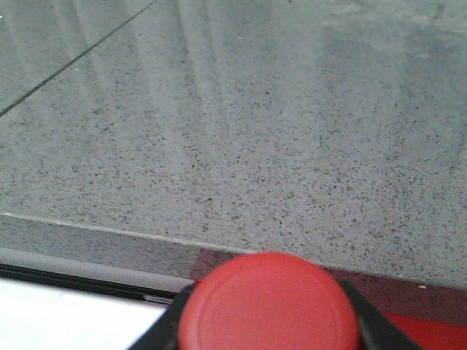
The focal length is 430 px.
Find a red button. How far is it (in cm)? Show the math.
Position in the image: (268, 330)
Edges: (179, 335), (358, 335)
Span in the image = 358 - 179 = 179 px
Actual span ~ 3.6 cm
Depth = focal length * actual span / span in the image = 430 * 3.6 / 179 = 8.6 cm
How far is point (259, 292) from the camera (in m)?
0.091
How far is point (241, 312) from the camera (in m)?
0.088
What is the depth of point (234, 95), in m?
0.443
